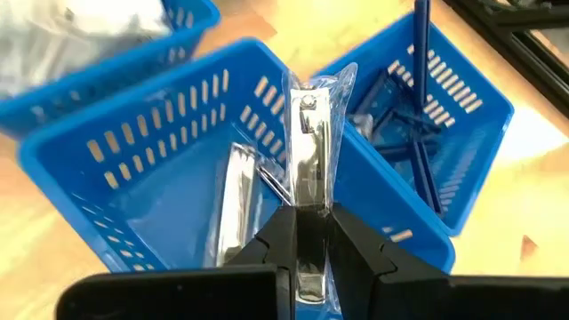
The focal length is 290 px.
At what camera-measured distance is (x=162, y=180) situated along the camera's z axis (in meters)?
0.156

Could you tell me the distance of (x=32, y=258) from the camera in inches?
4.89

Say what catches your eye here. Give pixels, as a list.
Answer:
- clear wrapper (308, 151)

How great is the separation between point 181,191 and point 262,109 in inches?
2.53

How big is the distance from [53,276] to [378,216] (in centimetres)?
15.8

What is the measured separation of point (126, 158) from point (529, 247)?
321 mm

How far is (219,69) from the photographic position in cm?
14.2

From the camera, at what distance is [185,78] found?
12.7 centimetres

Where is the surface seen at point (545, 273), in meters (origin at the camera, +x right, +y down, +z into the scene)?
(0.223, 0.095, 0.245)

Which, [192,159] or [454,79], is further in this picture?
[454,79]

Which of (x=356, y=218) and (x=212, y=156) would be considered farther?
(x=212, y=156)

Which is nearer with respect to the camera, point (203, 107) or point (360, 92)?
point (203, 107)

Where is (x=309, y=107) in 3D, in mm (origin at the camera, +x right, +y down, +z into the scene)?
(8, -20, 102)

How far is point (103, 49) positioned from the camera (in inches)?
4.69

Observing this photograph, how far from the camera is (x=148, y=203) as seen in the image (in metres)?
0.149

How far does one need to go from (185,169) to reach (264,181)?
4.7 cm

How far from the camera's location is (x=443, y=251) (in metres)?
0.140

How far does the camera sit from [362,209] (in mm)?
164
